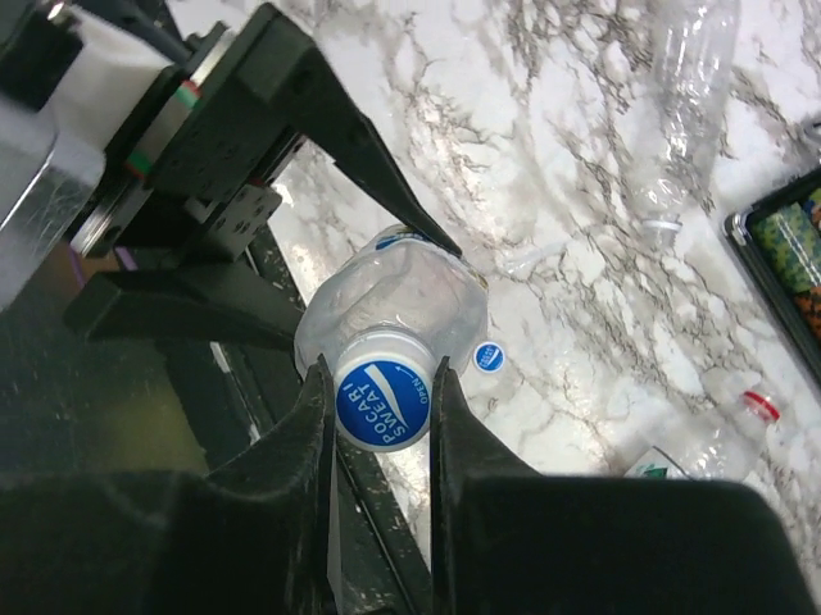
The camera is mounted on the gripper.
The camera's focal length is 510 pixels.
Operator: If the gripper shifted slightly right, as seen from its camera, would its distance to the red cap at pixel 751,396 become smaller or larger?
Robot: Smaller
Operator: If a scanner bar swept this photo starting at its right side, which would it pass over later, the bottle at pixel 403,306 or the red cap at pixel 751,396?
Robot: The bottle
